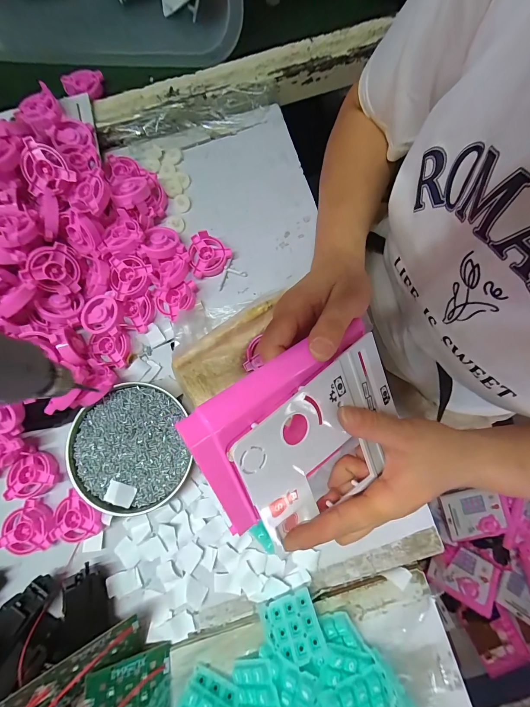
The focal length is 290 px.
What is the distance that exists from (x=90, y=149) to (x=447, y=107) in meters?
0.39

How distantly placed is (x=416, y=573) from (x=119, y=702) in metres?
0.31

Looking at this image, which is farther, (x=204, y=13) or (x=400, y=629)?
(x=204, y=13)

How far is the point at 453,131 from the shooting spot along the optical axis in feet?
0.66

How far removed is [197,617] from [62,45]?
0.81 meters

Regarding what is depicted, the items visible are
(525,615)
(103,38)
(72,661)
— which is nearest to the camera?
(72,661)

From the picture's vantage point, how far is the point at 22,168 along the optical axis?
32.3cm

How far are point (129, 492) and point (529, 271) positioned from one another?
1.292 ft

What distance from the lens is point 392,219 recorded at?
10.83 inches

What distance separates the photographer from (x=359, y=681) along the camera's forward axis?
0.867ft

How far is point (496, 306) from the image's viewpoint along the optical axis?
7.72 inches

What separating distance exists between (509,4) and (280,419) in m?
0.28

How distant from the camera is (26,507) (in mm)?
318

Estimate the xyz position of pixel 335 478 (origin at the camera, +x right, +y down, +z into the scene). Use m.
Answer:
(0.064, 0.114, 0.263)

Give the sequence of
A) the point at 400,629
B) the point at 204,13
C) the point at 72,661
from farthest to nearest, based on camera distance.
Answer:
the point at 204,13, the point at 400,629, the point at 72,661

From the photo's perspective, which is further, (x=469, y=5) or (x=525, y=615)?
(x=525, y=615)

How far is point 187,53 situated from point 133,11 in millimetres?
106

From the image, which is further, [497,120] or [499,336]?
[499,336]

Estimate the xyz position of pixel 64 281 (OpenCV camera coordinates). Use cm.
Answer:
(-23.3, -8.4, 33.6)

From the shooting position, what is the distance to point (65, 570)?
0.32 metres

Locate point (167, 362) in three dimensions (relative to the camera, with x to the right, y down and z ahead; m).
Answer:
(-0.120, 0.011, 0.358)

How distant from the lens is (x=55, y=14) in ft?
1.44

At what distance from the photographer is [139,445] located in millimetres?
332
